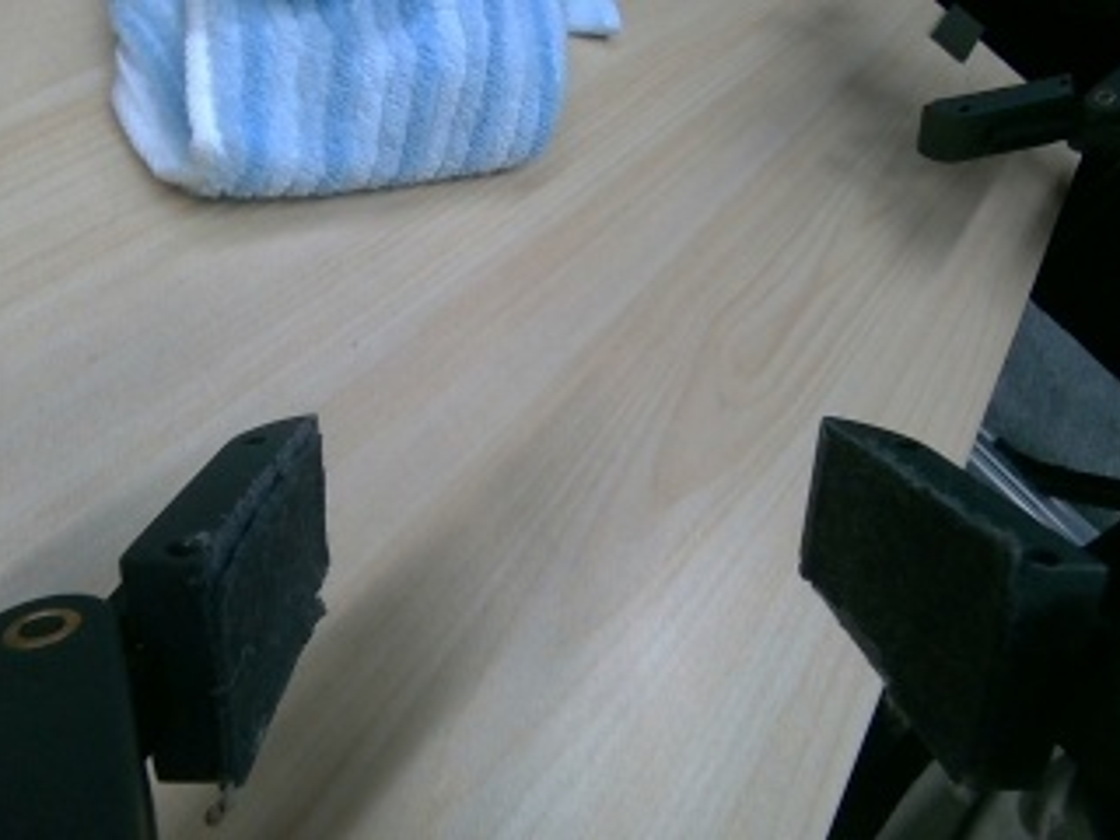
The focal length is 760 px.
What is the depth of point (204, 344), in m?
0.153
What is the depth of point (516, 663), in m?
0.148
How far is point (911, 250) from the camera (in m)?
0.272
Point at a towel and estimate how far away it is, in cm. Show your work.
Position in the image: (344, 89)
Edge pixels: (113, 99), (561, 99)
Span in the image = 561 - 113 = 448 px
Real span: about 10.5 cm
Depth = focal length * real span / span in the image = 760 * 10.5 / 448 = 17.8 cm
